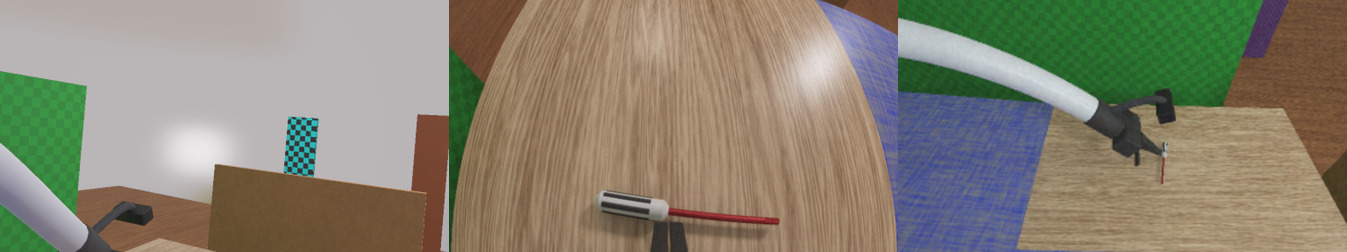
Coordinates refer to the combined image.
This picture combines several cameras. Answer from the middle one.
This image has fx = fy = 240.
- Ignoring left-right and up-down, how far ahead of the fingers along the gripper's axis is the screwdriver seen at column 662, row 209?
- About 12 millimeters.
